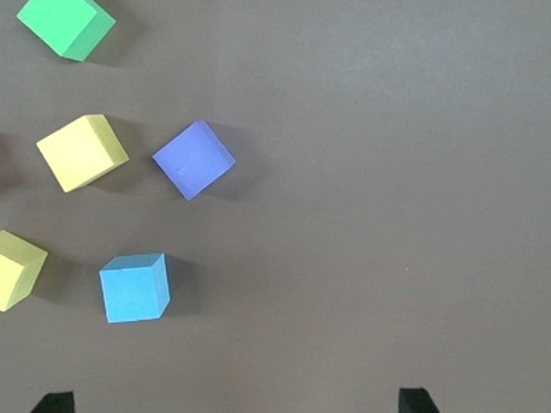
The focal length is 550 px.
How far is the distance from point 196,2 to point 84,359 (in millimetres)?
452

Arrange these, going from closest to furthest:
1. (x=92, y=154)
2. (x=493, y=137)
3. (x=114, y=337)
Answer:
(x=92, y=154) → (x=493, y=137) → (x=114, y=337)

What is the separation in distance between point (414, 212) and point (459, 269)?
0.289ft

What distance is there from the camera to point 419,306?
25.86 inches

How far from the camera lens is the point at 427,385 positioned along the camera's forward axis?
0.675 m

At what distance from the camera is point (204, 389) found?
68.5 centimetres

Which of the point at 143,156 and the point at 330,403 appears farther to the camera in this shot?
the point at 330,403

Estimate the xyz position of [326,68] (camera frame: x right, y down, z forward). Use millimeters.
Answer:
(57, -154, 611)

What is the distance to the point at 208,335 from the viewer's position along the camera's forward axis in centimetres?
67.2

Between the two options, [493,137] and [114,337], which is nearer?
[493,137]

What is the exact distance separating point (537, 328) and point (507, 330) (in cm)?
3.5

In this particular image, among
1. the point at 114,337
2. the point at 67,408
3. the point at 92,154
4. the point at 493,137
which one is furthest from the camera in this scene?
the point at 114,337

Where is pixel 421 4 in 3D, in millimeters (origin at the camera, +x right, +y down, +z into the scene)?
(160, -221, 596)

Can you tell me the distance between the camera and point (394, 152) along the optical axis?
62.5 centimetres

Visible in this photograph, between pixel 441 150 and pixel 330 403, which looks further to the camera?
pixel 330 403

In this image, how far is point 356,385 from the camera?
0.678 m

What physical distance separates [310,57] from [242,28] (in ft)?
0.268

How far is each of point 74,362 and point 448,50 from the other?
582 mm

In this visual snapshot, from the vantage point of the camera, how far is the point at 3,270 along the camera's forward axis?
0.599m

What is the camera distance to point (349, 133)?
623mm

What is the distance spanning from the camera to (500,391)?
0.673 m

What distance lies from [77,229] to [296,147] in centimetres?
27.9

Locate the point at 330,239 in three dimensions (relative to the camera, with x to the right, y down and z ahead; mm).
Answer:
(65, 39, 646)
